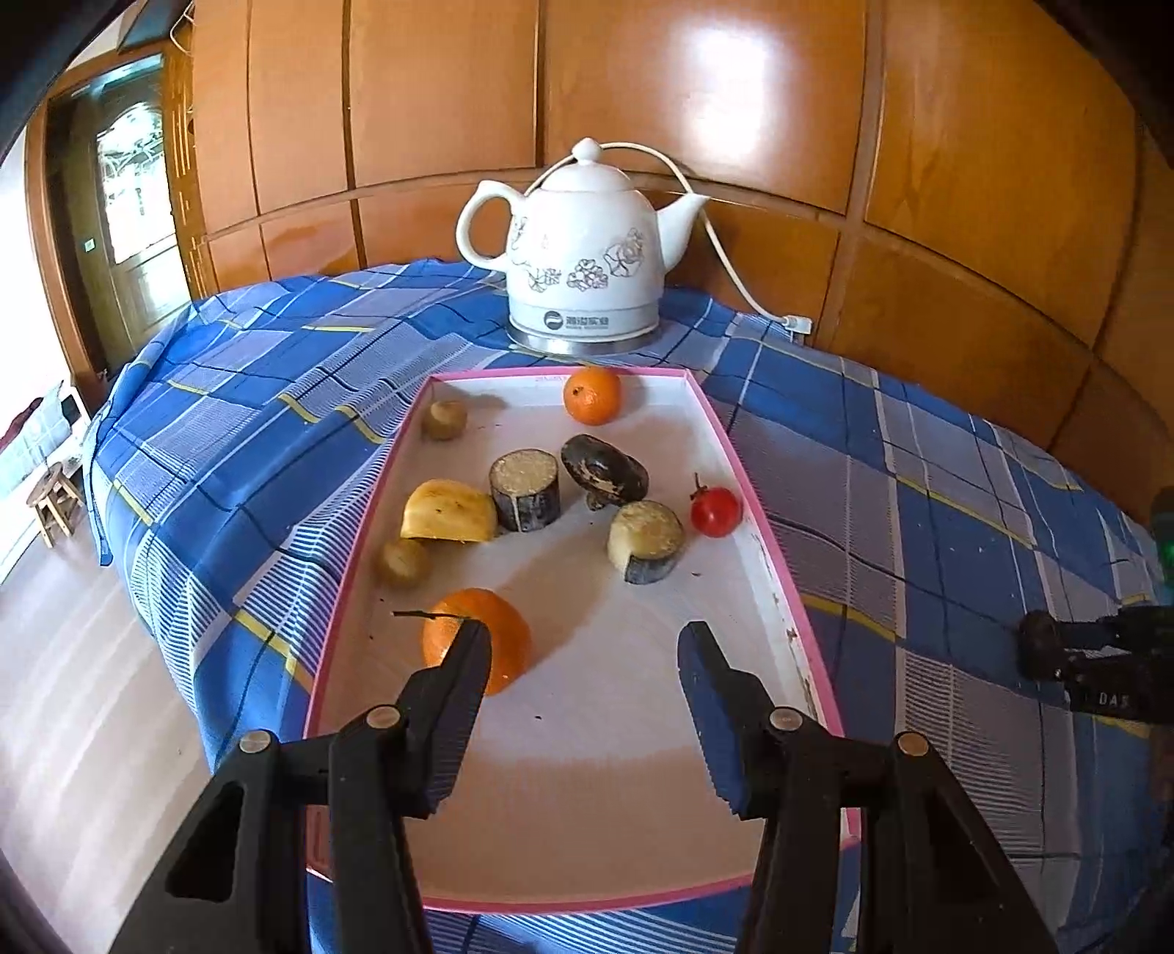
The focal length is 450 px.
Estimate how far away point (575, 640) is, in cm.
18.5
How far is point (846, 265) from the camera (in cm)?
38.9
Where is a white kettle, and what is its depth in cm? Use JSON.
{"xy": [588, 253], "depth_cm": 32.0}
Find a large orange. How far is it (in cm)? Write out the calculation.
Location: (593, 395)
Endpoints: (563, 395), (621, 395)
Size in pixels = 621 - 563 = 58 px
Actual size ~ 3.7 cm
Depth = focal length * actual size / size in pixels = 450 * 3.7 / 58 = 28.7 cm
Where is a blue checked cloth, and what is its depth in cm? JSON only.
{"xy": [238, 448], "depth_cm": 26.8}
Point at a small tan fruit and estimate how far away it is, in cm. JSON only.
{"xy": [401, 564], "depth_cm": 18.6}
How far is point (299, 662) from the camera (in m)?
0.153
